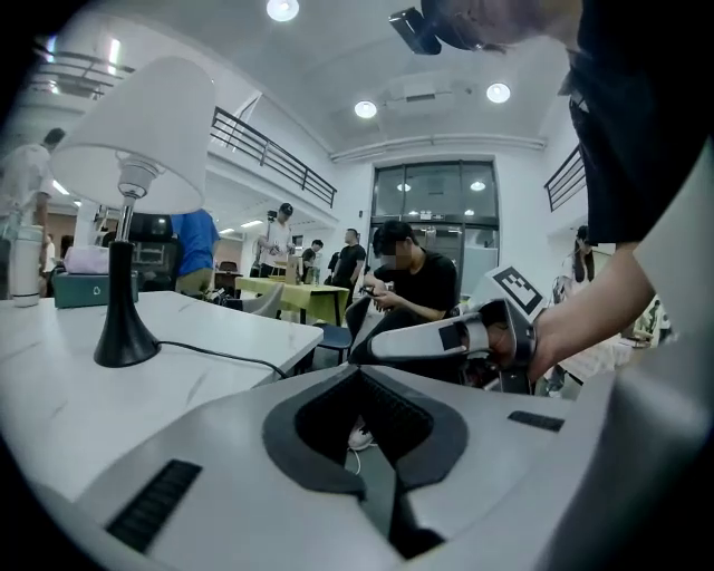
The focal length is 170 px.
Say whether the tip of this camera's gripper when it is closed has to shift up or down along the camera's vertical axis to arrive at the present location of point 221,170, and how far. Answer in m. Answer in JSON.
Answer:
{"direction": "up", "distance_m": 1.932}

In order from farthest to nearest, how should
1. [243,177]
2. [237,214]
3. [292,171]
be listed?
1. [237,214]
2. [292,171]
3. [243,177]

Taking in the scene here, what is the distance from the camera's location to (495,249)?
11.061 ft

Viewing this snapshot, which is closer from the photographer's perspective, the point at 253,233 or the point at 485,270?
the point at 485,270

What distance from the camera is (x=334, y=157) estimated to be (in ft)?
14.833

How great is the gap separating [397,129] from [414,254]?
4.946 metres

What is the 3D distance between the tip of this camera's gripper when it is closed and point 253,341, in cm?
20.7

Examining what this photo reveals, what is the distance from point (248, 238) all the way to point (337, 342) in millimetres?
6829

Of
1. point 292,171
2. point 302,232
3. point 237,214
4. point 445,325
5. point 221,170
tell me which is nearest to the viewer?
point 445,325

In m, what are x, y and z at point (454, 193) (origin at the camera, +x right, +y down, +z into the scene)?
(2.602, -2.415, 3.774)

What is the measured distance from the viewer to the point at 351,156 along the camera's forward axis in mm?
4381

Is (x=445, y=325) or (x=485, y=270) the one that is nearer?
(x=445, y=325)

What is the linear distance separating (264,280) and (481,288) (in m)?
1.839

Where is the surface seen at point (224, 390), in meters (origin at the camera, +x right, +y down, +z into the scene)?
(-0.119, 0.096, 0.114)

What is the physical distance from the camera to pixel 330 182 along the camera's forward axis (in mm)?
4726

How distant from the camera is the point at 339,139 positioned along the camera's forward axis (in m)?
4.259

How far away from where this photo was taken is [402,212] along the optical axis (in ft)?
14.396

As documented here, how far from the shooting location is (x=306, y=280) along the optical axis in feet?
5.689

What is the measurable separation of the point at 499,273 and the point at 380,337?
140mm

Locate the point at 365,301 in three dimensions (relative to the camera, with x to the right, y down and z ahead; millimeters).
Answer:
(55, 103, 1002)

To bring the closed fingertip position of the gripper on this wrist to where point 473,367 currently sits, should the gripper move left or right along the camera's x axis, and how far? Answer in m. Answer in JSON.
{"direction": "right", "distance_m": 0.112}

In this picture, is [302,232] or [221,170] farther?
[302,232]

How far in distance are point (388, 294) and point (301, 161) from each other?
4.537m

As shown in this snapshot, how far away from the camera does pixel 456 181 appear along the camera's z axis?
373.0cm

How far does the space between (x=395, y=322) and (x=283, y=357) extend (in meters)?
0.628

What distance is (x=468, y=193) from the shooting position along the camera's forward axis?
362.6 cm

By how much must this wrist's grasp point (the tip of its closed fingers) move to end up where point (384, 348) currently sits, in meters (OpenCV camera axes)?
(0.015, 0.000, 0.023)
